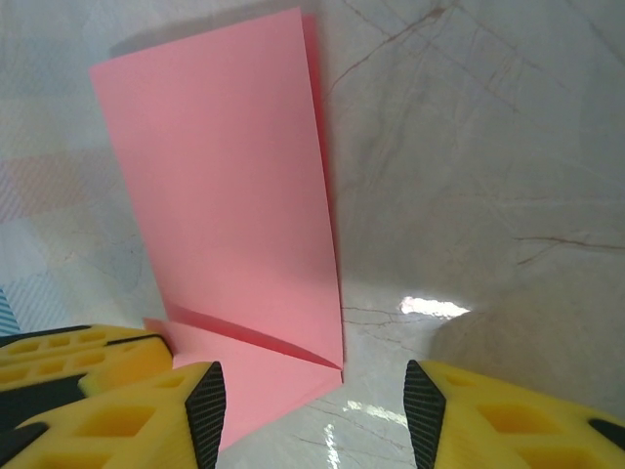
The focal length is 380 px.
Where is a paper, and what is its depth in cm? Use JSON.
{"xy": [209, 112], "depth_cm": 11.7}
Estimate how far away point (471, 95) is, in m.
0.070
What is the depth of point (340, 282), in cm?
10.6
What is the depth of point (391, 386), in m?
0.107
